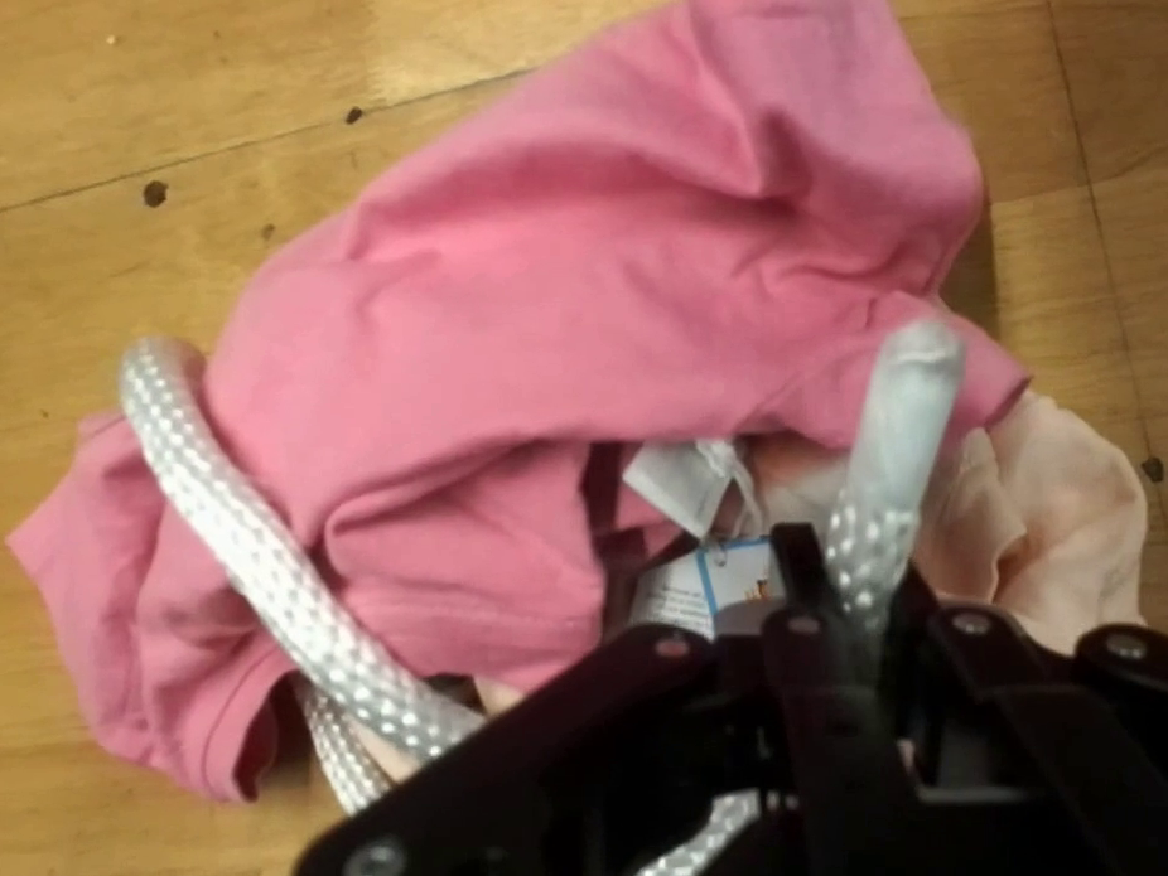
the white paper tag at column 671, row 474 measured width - 0.5 in
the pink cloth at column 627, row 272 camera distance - 6.6 in
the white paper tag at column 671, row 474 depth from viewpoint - 6.3 in
